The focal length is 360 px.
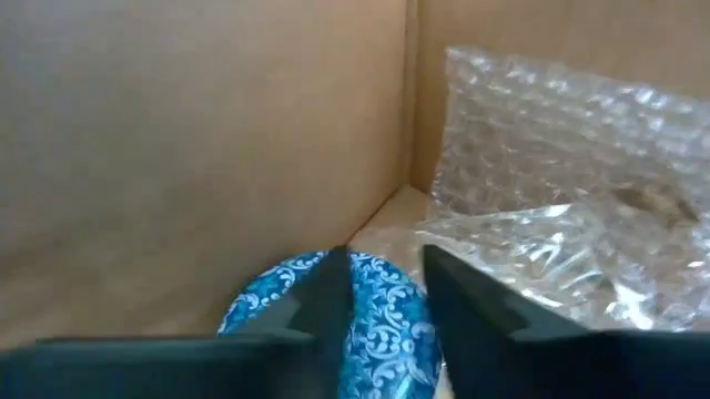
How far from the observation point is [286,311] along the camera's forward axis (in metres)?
0.065

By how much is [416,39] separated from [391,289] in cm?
17.2

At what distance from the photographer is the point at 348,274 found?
0.086 meters

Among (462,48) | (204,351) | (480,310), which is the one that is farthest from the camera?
(462,48)

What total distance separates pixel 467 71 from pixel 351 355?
0.161 meters

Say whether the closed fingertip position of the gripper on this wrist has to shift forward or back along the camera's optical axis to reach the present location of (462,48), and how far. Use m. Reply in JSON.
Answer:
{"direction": "forward", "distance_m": 0.095}

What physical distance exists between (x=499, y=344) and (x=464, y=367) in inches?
0.70

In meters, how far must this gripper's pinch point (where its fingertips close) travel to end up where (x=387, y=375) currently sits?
0.036

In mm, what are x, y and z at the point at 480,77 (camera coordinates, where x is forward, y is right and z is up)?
(186, 65, 64)

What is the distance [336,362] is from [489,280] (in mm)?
37

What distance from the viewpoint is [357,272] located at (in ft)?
0.318

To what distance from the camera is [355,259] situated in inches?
3.96

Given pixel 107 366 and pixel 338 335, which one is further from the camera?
pixel 338 335

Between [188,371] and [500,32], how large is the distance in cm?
21.8

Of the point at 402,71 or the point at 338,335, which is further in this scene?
the point at 402,71

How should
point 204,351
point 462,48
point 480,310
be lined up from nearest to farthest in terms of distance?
point 204,351
point 480,310
point 462,48

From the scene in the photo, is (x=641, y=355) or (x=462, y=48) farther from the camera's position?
(x=462, y=48)

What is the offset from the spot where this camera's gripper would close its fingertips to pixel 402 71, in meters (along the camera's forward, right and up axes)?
(0.097, 0.016, 0.093)

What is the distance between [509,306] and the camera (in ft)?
0.221

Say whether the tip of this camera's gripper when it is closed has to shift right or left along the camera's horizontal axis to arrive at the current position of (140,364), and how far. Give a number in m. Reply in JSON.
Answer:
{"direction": "left", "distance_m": 0.032}

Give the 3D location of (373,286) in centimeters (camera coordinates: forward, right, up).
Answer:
(9.4, 0.5, -2.2)

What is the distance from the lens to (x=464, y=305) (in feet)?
0.241

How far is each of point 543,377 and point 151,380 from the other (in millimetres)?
49

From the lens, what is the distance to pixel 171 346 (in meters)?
0.035

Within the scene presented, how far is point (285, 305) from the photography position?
6.8 centimetres

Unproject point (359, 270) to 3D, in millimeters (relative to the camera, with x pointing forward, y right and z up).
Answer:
(97, 1, -19)

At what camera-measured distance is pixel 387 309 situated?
0.294 ft
